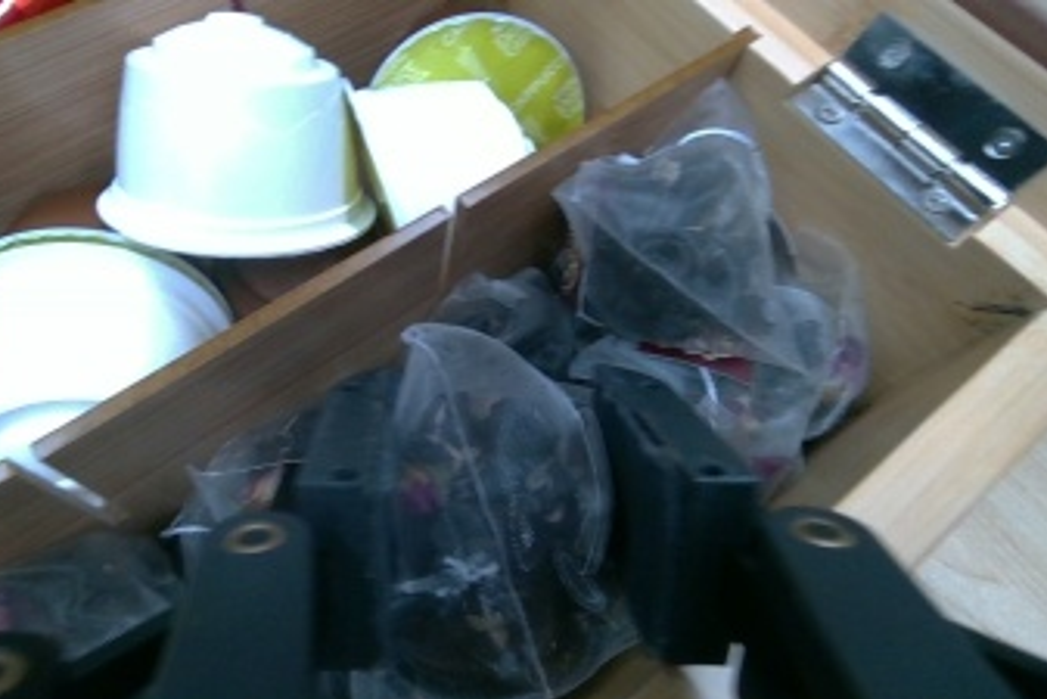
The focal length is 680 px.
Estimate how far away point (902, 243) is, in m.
0.119
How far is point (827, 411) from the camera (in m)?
0.122
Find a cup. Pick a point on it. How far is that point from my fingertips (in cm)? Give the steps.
Where the fingertips would meet: pixel (489, 424), depth ≈ 11.2 cm
Cup: pixel (234, 184), depth ≈ 11.4 cm
Ahead = object depth - fingertip depth = 11.4 - 11.2 = 0.2 cm
Right of the fingertips ≈ -4.3 cm
Down from the fingertips ≈ -4.0 cm
Distance = √(ahead² + right² + down²) = √(0.2² + (-4.3)² + (-4.0)²) = 5.9 cm
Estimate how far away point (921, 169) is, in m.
0.117
